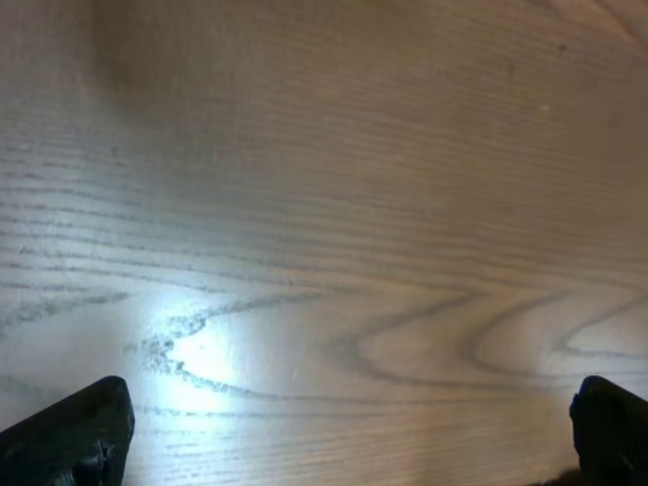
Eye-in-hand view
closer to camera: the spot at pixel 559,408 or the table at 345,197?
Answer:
The table at 345,197.
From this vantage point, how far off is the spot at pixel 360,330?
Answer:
~11.5in.
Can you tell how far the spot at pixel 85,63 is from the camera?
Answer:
~7.7in.
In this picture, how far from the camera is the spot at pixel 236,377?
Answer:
~10.8in.
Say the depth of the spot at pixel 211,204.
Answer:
~9.2in.
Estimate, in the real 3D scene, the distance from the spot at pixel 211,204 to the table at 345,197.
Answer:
~2.8in.
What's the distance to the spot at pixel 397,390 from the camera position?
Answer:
~12.7in.
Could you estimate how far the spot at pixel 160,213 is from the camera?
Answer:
~8.9in.
